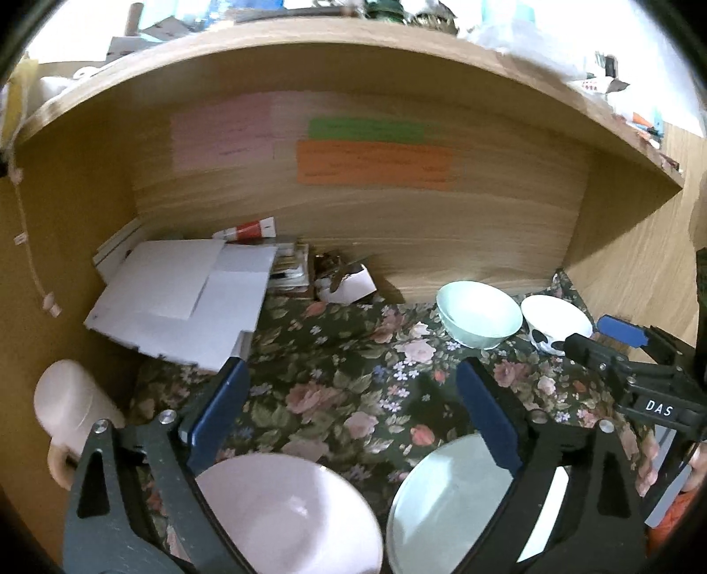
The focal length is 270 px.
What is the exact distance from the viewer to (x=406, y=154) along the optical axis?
32.4 centimetres

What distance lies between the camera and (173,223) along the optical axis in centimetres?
33.4

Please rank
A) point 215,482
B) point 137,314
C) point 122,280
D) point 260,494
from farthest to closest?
point 122,280
point 137,314
point 260,494
point 215,482

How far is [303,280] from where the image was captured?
0.292 m

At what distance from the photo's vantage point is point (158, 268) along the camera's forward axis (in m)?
0.253

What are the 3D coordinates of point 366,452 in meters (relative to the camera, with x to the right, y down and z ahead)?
(0.012, 0.173, 0.242)

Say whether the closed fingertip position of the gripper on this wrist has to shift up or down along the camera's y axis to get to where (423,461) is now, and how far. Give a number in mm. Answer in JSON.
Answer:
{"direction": "down", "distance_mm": 125}

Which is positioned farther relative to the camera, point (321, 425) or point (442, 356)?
point (442, 356)

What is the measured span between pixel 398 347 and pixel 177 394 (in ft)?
1.005

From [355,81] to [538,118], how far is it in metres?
0.259

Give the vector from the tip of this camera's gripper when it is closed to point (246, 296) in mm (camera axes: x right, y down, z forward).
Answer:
(-99, -25, 106)

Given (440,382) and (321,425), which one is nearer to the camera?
(321,425)

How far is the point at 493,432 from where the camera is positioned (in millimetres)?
71

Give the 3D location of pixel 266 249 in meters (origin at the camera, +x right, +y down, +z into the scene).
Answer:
(-0.095, -0.039, 0.284)

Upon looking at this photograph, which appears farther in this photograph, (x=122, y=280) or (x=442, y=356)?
(x=442, y=356)

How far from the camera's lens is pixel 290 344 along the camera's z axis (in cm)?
30.0

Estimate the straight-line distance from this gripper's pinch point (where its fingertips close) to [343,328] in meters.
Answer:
0.194

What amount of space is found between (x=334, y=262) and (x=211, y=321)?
7.29 inches

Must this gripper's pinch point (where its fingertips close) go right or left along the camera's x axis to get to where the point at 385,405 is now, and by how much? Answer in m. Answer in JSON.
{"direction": "right", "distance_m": 0.037}

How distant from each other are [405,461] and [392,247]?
291mm

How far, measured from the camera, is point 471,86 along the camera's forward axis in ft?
0.755

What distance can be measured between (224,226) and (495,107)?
0.412m

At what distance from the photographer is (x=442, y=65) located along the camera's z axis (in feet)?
0.650

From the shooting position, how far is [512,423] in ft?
0.208

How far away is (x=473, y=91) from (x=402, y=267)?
281 millimetres

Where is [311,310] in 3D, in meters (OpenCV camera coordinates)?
(-0.047, 0.028, 0.294)

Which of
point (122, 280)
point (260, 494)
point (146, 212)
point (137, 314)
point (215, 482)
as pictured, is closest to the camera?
point (215, 482)
